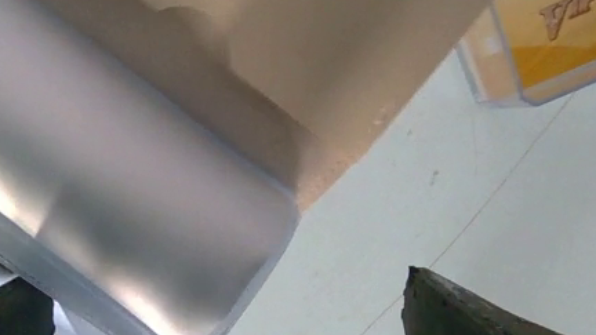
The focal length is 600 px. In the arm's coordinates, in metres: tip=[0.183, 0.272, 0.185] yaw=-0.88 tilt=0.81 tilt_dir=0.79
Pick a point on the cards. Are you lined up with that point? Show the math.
Cards: at (578, 11)
Going straight down, the gripper lands at: (227, 281)
Offset right in the image: about 0.150 m
Offset up in the image: about 0.102 m
Image right, in the arm's axes = (cos(yaw), sin(yaw)) = (cos(-0.88), sin(-0.88)) = (0.637, -0.771)
Image up, in the arm's axes = (-sin(yaw), cos(yaw)) = (0.771, 0.637)
Move = offset right * image right + offset up * image up = 0.150 * (0.637, -0.771) + 0.102 * (0.771, 0.637) = (0.174, -0.051) m
Goal = tip + move = (0.183, 0.272) + (0.174, -0.051) = (0.357, 0.221) m
Distance to move = sqrt(0.174^2 + (-0.051)^2) = 0.181 m
Lined up (within 0.02 m)? 0.181 >= 0.02, so no
